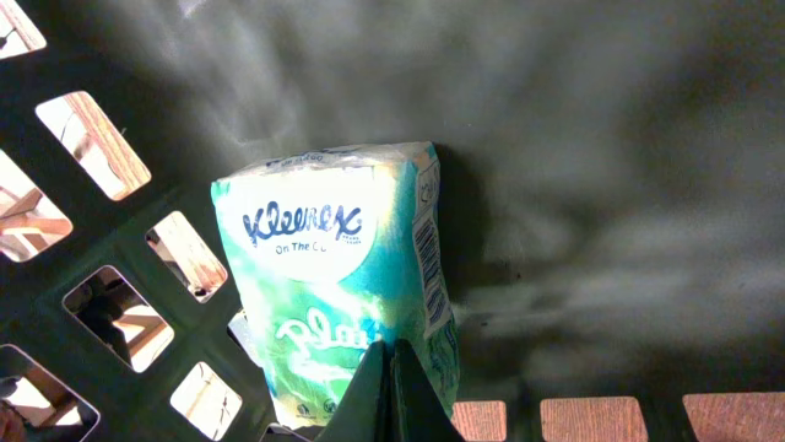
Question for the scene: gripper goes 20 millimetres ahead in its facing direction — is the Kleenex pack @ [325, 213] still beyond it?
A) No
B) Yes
A
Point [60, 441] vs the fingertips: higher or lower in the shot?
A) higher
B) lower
B
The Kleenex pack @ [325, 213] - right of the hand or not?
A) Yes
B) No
B
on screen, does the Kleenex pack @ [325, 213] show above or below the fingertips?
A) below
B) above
B
